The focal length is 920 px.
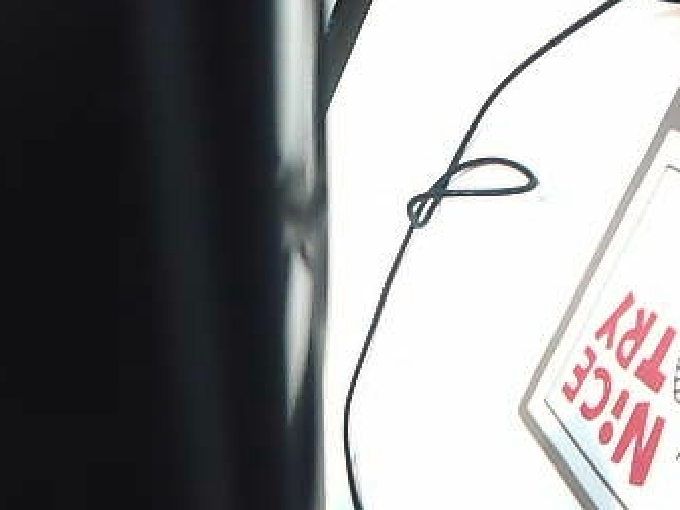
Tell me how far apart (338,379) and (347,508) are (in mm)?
93

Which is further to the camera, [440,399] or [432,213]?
[432,213]

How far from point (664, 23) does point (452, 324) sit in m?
0.153

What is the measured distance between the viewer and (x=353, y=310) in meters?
0.544

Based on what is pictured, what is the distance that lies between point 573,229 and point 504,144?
9.7 cm

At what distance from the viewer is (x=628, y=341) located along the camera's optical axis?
23.9 centimetres

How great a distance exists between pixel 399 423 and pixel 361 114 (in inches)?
12.87

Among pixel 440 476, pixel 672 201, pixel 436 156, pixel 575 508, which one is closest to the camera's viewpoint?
pixel 672 201

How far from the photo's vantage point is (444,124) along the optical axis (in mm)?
501

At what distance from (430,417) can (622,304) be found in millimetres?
160

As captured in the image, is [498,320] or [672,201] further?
[498,320]

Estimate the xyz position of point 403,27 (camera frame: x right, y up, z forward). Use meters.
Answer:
(0.046, 0.164, 0.659)

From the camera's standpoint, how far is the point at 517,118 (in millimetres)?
409

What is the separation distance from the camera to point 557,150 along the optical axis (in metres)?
0.361

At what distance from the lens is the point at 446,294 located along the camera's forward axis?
1.378 ft

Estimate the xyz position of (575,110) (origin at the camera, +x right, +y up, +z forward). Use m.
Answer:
(0.092, 0.056, 0.357)

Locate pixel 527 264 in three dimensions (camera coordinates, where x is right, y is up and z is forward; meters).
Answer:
(0.072, -0.004, 0.352)

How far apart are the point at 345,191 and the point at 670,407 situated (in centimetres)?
46.0

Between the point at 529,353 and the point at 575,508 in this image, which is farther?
the point at 529,353

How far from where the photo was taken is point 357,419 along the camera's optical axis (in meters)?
0.478

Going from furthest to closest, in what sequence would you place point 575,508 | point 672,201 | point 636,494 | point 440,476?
point 440,476 → point 575,508 → point 672,201 → point 636,494

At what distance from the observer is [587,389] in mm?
249

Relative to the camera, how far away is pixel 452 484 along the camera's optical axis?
0.350 m
